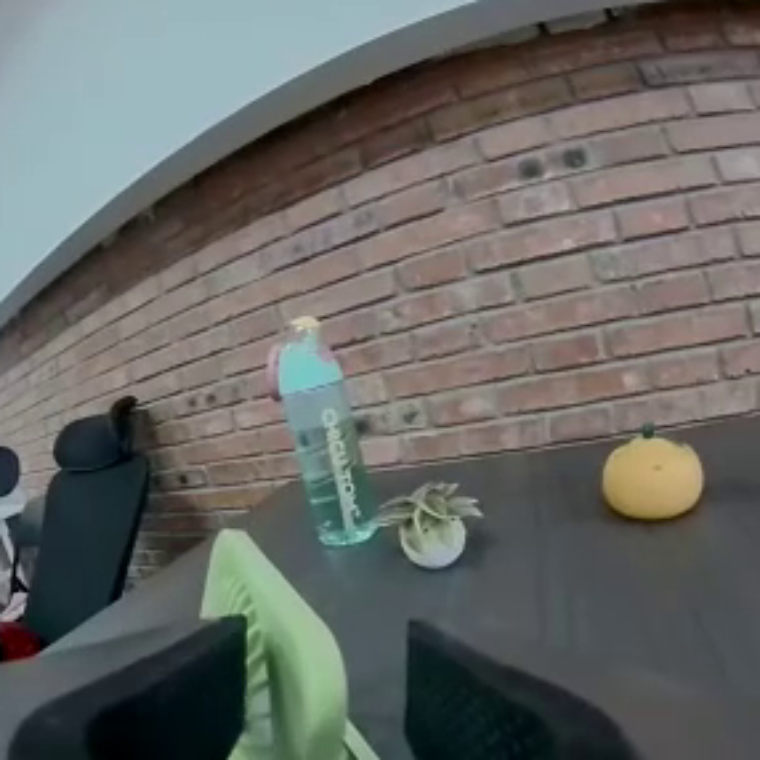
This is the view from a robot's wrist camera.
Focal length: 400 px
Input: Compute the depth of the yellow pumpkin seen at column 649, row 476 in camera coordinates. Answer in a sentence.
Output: That's 32.0 cm.
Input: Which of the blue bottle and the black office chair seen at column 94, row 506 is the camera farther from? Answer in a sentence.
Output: The black office chair is farther.
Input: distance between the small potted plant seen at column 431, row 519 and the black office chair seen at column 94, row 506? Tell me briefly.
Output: Approximately 83.3 cm.
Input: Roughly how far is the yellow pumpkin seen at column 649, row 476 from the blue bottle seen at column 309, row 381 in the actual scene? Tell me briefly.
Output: Approximately 36.3 cm.
